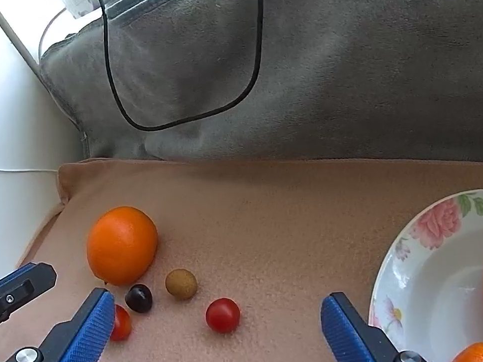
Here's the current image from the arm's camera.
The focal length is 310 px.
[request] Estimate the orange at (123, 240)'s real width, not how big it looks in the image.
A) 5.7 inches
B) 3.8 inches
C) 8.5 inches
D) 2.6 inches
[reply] D) 2.6 inches
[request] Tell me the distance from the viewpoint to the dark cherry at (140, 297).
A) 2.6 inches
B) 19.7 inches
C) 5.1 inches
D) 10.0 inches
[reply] D) 10.0 inches
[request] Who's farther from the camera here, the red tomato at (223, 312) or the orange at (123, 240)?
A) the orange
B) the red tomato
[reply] A) the orange
